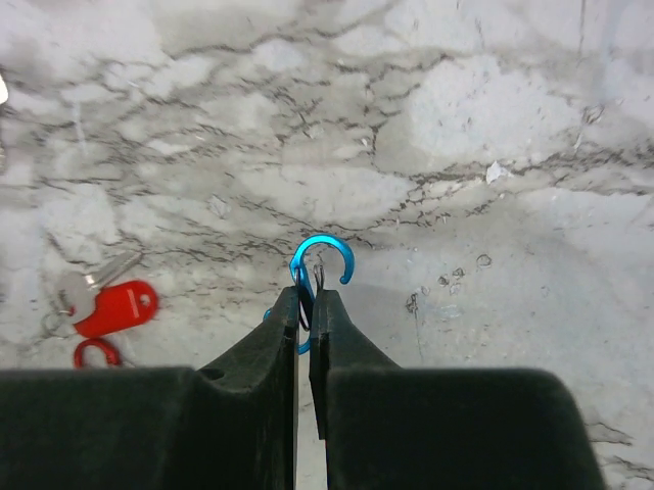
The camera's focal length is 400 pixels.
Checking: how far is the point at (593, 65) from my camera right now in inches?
6.2 in
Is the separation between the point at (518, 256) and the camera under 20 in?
yes
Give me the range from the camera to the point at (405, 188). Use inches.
6.8 in
